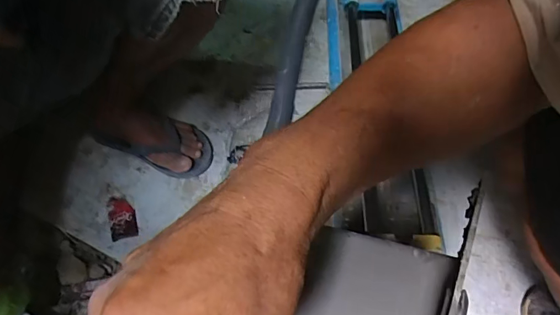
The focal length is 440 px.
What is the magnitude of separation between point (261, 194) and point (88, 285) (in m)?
0.595

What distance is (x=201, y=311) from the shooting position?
0.549ft

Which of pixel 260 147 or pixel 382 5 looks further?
pixel 382 5

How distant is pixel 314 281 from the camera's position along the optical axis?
30.2cm

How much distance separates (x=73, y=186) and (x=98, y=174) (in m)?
0.046

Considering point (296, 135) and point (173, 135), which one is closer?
point (296, 135)

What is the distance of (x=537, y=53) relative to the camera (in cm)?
27.0

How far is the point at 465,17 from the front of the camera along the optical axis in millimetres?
271

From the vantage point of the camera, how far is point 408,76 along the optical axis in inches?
9.99

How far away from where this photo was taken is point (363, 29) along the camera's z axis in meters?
1.003

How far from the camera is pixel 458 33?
267 mm

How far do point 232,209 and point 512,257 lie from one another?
63.2 cm

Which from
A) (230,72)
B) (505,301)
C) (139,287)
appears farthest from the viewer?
(230,72)

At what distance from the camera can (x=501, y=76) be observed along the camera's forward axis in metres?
0.275

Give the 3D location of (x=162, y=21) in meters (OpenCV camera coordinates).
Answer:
(-0.135, -0.156, 0.503)

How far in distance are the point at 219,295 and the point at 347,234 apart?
167mm

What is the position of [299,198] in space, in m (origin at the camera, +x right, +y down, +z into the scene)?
(0.009, 0.019, 0.201)

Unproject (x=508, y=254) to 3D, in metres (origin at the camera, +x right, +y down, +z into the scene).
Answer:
(0.359, 0.152, 0.688)

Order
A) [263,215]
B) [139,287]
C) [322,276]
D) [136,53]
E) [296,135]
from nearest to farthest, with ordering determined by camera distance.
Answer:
[139,287] < [263,215] < [296,135] < [322,276] < [136,53]

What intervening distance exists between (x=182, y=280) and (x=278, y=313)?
43 millimetres

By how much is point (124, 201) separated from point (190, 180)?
116 mm

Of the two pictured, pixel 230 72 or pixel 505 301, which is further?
pixel 230 72

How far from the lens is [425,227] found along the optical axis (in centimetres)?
61.0
